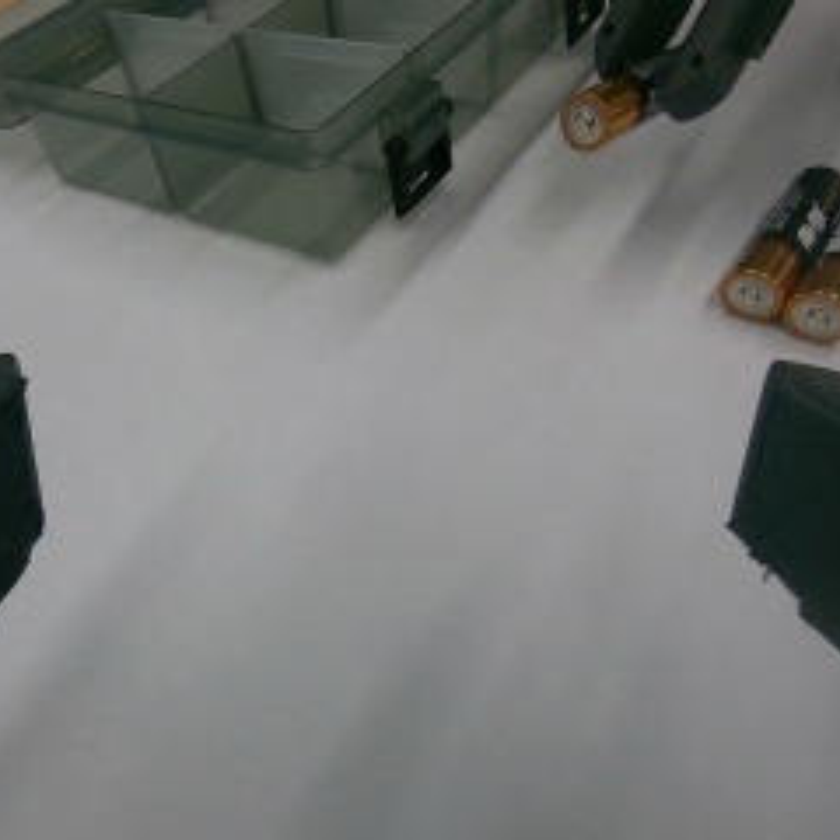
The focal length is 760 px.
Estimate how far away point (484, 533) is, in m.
0.15
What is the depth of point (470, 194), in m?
0.24
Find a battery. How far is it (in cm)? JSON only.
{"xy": [782, 250], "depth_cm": 17.8}
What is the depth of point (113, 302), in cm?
22.7
